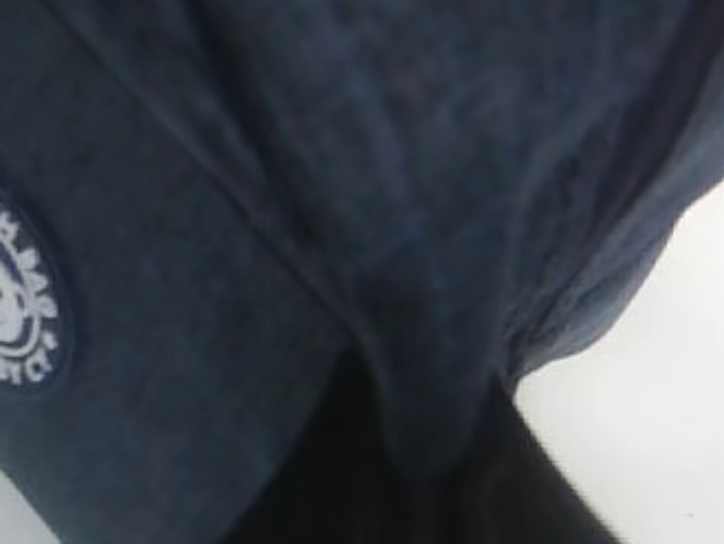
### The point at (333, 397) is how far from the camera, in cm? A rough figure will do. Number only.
11

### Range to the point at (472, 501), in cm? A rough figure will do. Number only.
9

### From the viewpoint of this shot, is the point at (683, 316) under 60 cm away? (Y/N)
Y

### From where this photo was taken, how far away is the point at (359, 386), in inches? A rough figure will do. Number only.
4

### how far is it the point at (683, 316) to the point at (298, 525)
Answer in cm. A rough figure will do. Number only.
25

